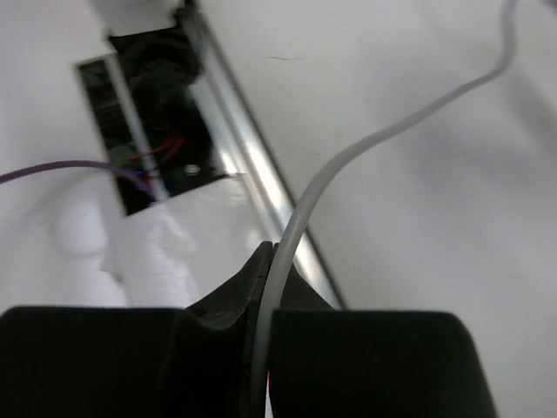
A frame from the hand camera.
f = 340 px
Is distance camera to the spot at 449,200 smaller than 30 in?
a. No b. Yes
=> b
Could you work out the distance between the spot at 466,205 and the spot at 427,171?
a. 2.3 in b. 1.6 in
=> a
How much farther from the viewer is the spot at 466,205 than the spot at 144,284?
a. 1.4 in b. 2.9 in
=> b
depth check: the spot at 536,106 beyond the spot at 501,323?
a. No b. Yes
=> b
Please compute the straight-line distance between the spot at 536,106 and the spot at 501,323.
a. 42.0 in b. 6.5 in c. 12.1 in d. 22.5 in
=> c
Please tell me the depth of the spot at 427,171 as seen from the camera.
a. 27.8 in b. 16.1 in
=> b
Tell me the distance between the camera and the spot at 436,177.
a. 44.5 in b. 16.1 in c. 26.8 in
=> b
